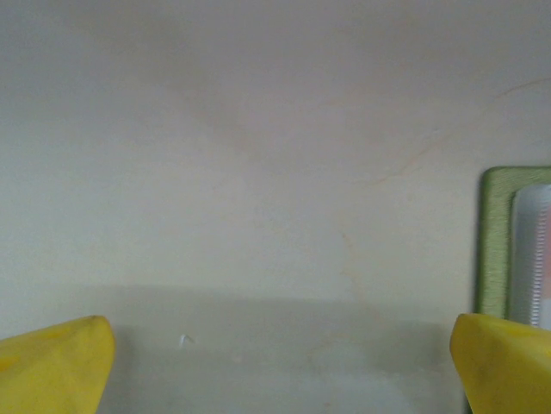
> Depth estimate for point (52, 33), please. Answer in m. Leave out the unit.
0.10
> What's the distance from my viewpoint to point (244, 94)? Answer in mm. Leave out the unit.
103
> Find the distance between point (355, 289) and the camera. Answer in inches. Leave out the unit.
4
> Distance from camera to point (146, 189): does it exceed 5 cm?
Yes
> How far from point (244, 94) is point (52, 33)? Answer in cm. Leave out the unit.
6
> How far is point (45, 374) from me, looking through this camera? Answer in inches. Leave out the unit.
3
